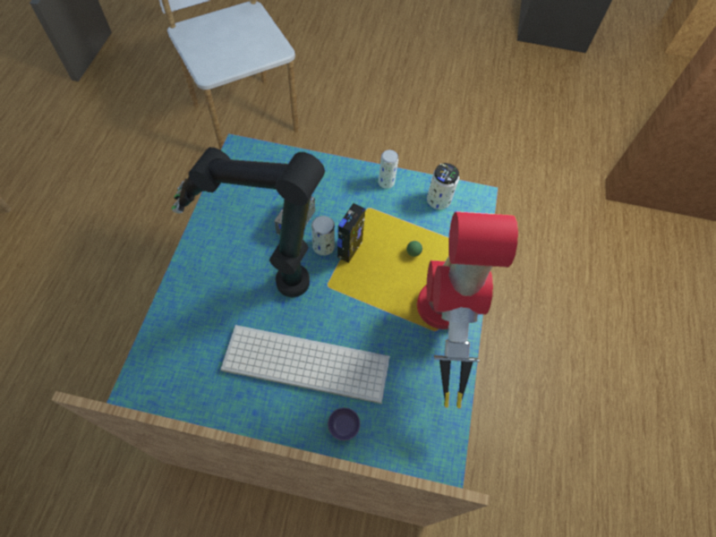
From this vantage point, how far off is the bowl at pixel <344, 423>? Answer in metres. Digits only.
1.36
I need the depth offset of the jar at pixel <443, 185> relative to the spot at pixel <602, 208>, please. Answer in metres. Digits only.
-0.92
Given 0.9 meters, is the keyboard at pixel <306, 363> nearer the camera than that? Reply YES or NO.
NO.
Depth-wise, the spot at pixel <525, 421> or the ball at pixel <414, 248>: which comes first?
ball at pixel <414, 248>
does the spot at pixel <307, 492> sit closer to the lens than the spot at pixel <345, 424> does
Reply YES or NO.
NO.
